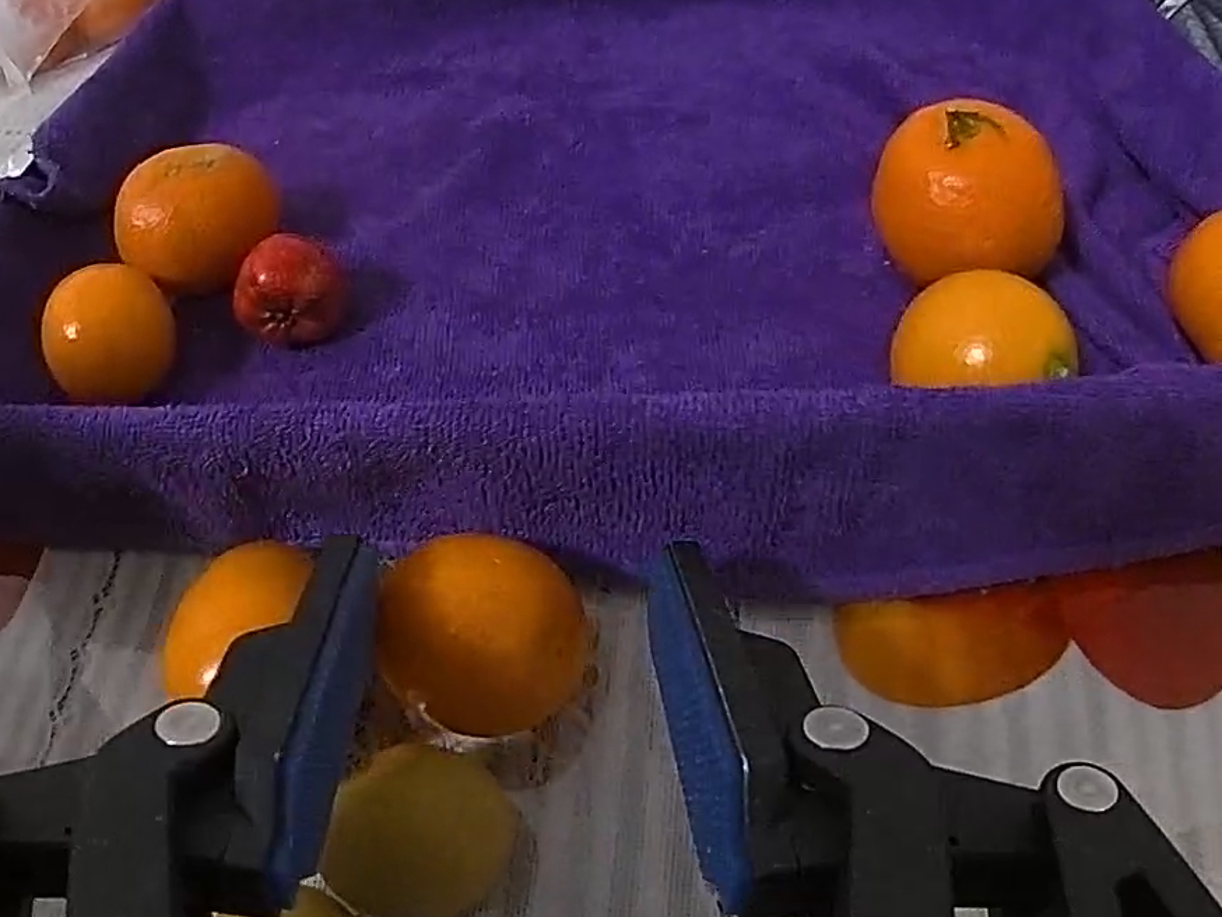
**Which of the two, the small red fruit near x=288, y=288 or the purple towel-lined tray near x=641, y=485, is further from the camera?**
small red fruit

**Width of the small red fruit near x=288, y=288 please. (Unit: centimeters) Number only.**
2.5

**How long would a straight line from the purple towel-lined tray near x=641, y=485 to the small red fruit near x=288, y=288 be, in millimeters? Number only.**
91

